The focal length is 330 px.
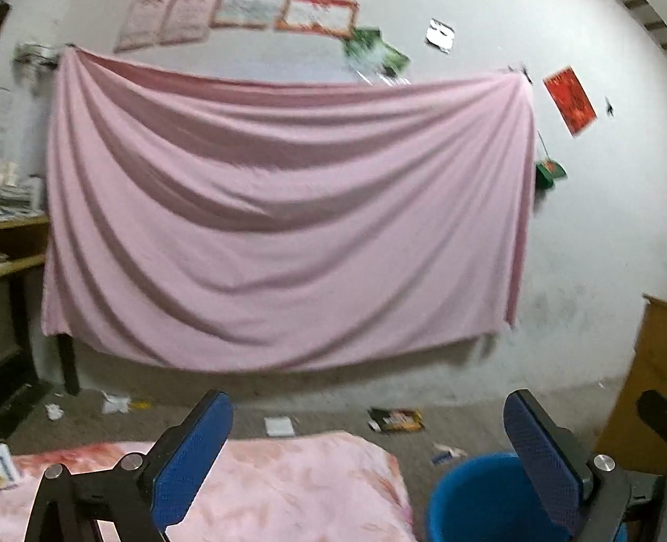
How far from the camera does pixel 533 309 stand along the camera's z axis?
127.6cm

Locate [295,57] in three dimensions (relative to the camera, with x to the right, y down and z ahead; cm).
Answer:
(-15.0, -74.8, 94.7)

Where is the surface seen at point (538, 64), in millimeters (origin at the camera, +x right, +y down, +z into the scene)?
(933, -1027, 1079)

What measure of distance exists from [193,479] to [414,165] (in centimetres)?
110.0

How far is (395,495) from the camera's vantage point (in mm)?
305

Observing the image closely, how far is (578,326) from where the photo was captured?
1354 millimetres

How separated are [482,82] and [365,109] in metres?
0.53

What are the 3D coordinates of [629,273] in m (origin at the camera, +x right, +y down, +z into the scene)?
(1.816, -0.041, 1.375)

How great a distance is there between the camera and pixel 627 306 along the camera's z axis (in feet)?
4.64

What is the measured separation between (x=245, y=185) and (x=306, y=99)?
334mm

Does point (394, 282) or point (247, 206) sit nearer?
point (247, 206)

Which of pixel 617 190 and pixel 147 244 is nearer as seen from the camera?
pixel 147 244

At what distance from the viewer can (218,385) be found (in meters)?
1.09

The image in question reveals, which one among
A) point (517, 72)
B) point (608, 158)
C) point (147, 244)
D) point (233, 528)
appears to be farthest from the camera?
point (608, 158)

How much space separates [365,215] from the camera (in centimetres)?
104.2

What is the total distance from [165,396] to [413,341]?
97.1cm

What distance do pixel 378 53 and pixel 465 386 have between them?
1415mm

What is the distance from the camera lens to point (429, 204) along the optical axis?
1069 mm

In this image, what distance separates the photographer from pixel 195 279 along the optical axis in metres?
0.94

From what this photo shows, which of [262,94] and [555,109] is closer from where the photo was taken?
[262,94]

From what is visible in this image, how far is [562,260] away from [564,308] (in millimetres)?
255

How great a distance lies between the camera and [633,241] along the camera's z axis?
1.34m

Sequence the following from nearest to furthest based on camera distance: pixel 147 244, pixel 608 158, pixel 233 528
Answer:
pixel 233 528
pixel 147 244
pixel 608 158
